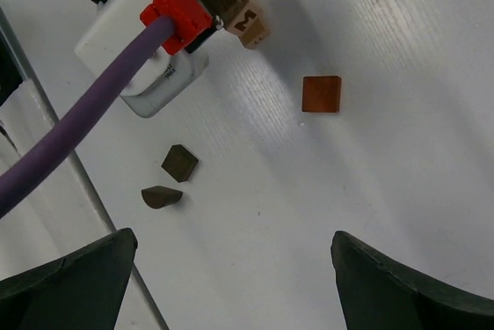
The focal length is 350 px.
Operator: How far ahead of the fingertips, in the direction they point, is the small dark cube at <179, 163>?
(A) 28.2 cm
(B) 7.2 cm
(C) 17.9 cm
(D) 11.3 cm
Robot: C
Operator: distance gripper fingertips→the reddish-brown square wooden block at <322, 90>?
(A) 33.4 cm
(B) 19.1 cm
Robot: B
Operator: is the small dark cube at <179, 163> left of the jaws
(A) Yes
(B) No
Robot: A
